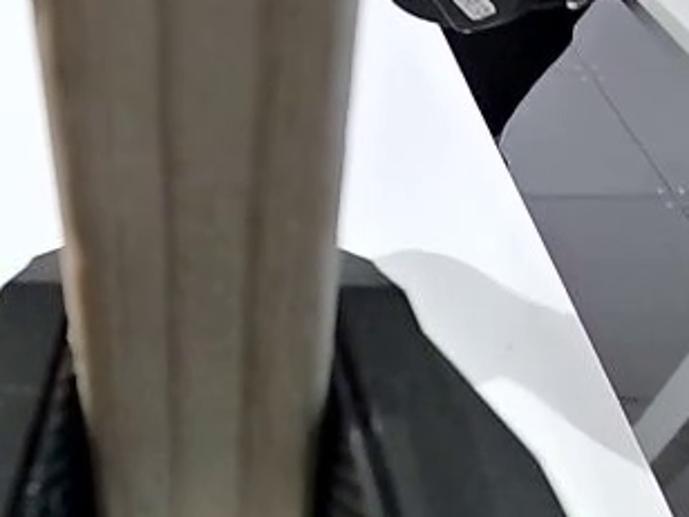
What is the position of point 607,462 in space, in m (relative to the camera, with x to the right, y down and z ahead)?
(0.118, 0.094, 0.352)

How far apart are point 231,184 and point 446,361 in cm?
3.0

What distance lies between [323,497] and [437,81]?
52.4cm

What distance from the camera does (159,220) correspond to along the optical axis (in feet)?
0.176

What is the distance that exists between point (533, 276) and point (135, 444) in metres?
0.383

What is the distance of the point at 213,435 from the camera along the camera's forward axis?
0.211 ft

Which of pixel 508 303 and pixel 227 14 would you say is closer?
pixel 227 14

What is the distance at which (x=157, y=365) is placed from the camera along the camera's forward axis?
6.0cm

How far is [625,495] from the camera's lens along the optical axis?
342 millimetres

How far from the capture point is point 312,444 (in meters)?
0.067

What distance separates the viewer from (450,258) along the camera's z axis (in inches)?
16.87

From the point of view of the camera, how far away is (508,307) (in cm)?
40.8

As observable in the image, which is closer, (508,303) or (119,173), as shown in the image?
(119,173)

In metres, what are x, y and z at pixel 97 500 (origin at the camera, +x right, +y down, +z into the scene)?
(-0.026, 0.025, 0.068)

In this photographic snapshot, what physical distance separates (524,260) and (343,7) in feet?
1.306

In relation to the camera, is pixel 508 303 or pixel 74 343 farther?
pixel 508 303

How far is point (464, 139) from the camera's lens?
0.509 metres

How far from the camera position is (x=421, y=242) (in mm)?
435

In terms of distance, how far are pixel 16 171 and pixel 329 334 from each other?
1.497ft

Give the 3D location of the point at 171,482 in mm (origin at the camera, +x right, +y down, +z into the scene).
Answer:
(-17, 23, 67)

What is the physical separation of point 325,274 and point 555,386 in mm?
341
